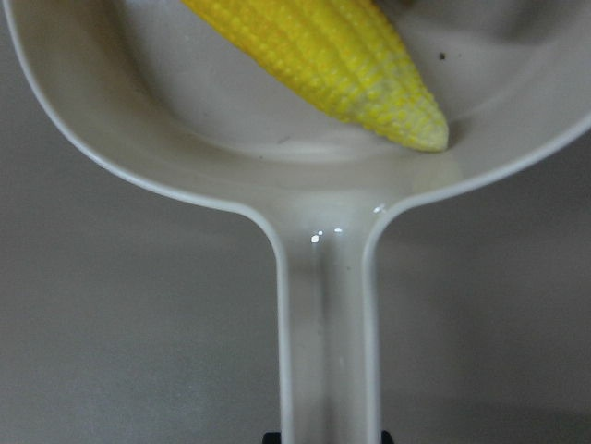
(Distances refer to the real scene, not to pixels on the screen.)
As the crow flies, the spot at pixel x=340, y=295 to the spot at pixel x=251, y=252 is 82 millimeters.
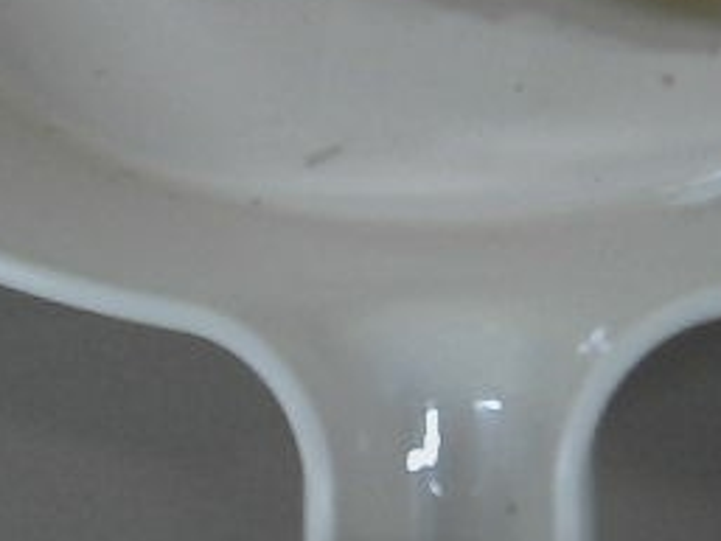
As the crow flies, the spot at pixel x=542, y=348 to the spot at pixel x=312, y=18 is 61 millimeters.
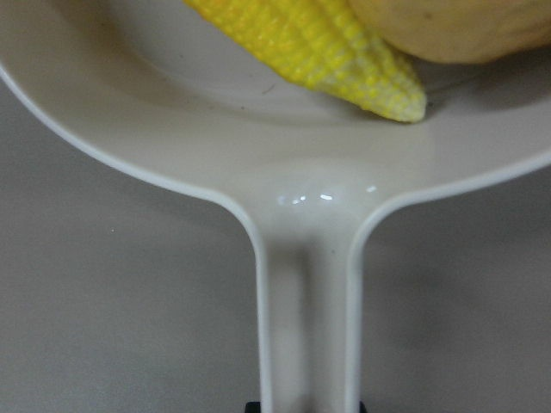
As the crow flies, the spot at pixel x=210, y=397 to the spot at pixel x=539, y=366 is 147 millimeters.
